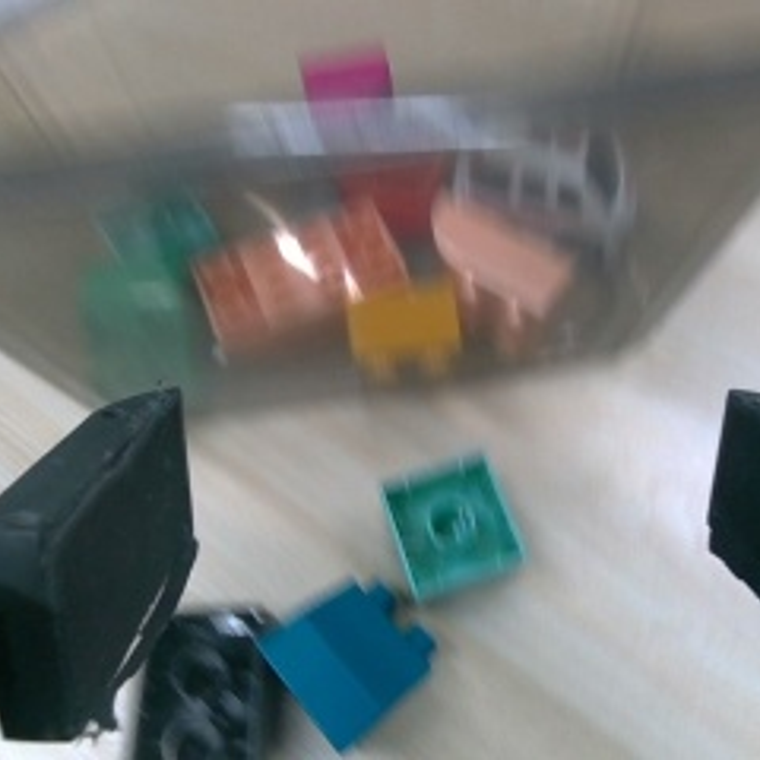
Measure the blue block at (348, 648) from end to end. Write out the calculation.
True size ~ 3.0 cm
Edges: (315, 605), (393, 706)
Size in the image = sqrt((393 - 315)**2 + (706 - 605)**2) = 128 px
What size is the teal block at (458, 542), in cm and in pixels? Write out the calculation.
True size ~ 3.3 cm
Edges: (434, 470), (473, 584)
Size in the image = sqrt((473 - 434)**2 + (584 - 470)**2) = 120 px
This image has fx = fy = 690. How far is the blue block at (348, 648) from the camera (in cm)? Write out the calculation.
Depth = focal length * true size / size in the image = 690 * 3.0 / 128 = 16.2 cm
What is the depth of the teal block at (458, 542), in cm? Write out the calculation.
Depth = focal length * true size / size in the image = 690 * 3.3 / 120 = 19.0 cm
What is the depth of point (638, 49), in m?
0.234
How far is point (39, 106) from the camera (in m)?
0.298
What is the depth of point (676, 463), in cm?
21.3
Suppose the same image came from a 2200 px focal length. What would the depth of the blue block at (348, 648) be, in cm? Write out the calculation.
Depth = focal length * true size / size in the image = 2200 * 3.0 / 128 = 51.6 cm
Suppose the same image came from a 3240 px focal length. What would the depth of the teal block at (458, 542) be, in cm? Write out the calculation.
Depth = focal length * true size / size in the image = 3240 * 3.3 / 120 = 89.1 cm
